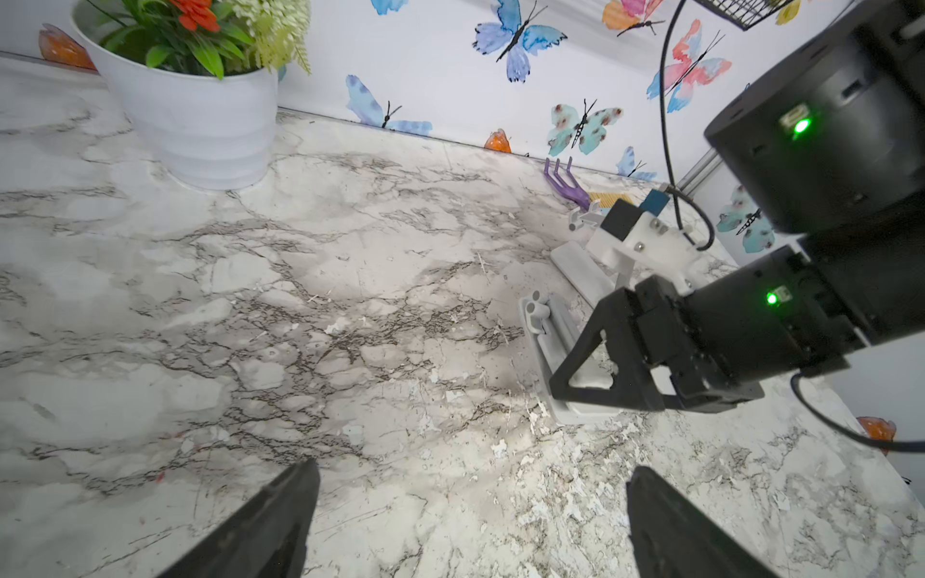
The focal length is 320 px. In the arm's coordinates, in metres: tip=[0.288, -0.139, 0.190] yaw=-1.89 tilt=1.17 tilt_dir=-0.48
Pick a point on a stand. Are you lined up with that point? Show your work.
Stand: at (548, 325)
Spot straight below the gripper: (377, 531)
Offset right in the image ≈ 0.096 m
Offset up in the image ≈ 0.118 m
Image right, in the arm's axes = (cos(yaw), sin(yaw)) = (cos(-1.89), sin(-1.89)) = (-0.314, -0.949)
Image up, in the arm's axes = (-sin(yaw), cos(yaw)) = (0.949, -0.314)
Move = offset right · image right + offset up · image up = 0.096 · (-0.314, -0.949) + 0.118 · (0.949, -0.314) = (0.082, -0.128) m
Target = tip + move = (0.288, -0.139) + (0.082, -0.128) = (0.370, -0.267) m
Length of the move = √(0.082² + (-0.128)²) = 0.152 m
Lined up (within 0.02 m)? 0.152 ≥ 0.02, so no
